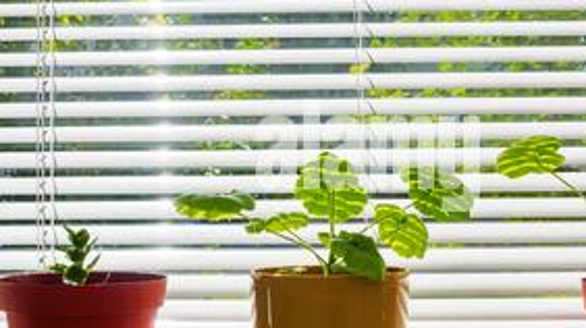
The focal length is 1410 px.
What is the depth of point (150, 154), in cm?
116.6
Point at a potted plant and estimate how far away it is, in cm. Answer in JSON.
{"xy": [337, 293], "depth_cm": 101.7}
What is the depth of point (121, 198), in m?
1.188
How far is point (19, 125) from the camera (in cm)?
118.5
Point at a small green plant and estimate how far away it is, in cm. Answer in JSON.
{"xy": [343, 208], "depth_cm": 107.0}
